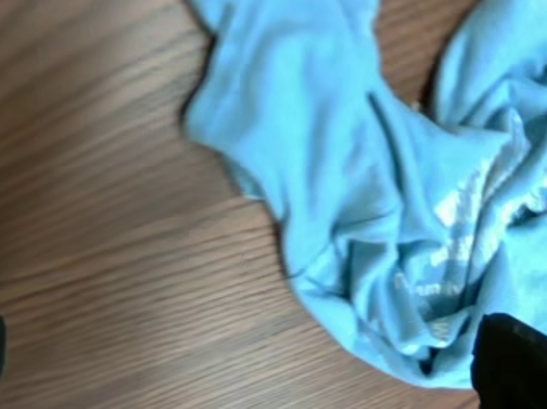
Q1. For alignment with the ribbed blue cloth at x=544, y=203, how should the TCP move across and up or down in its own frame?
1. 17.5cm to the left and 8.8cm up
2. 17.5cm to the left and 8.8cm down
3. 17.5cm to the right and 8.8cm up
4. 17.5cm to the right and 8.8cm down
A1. 4

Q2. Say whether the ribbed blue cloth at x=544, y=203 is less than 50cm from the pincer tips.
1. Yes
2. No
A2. 1

